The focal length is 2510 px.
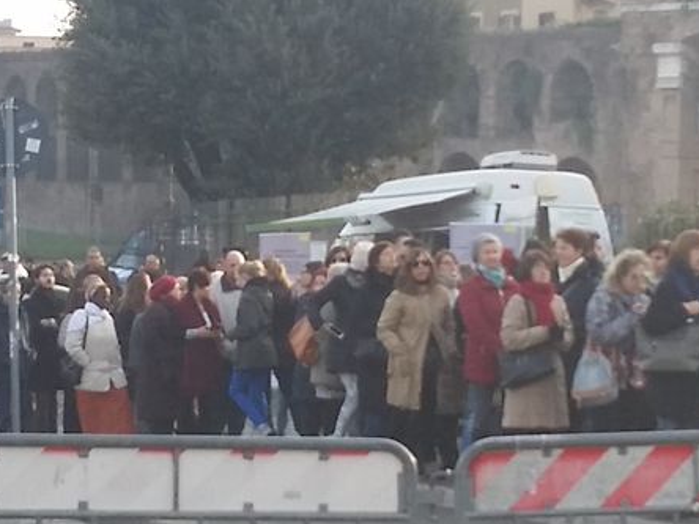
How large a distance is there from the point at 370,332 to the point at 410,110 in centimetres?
3207

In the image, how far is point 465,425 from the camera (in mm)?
14382

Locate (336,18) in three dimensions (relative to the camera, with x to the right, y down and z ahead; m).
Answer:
(-0.24, -4.41, 45.38)

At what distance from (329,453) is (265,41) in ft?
123

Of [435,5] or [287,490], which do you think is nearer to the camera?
[287,490]

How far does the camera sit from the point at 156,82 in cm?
4516

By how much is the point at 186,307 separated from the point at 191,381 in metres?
0.50

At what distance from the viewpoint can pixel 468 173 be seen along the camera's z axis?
29.4 meters

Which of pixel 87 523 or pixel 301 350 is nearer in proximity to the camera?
pixel 87 523

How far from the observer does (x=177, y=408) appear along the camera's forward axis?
1703 cm

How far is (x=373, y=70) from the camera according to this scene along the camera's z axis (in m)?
45.9

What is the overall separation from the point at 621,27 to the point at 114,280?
44.0 m

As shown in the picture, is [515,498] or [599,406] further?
[599,406]

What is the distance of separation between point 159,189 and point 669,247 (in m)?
58.3

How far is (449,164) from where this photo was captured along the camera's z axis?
70.7 m

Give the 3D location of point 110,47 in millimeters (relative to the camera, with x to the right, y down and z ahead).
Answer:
(-4317, -3880, 45313)

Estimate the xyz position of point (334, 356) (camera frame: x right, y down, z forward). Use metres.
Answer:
(-0.09, 0.59, 15.62)

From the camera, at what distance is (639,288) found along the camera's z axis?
1315 cm

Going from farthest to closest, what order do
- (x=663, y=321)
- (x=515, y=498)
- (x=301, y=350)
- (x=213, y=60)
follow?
(x=213, y=60)
(x=301, y=350)
(x=663, y=321)
(x=515, y=498)

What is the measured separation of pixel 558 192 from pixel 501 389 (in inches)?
560

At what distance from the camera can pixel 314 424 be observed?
54.8 feet

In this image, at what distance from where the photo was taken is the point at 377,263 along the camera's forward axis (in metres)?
15.4

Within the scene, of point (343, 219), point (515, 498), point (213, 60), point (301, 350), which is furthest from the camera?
point (213, 60)
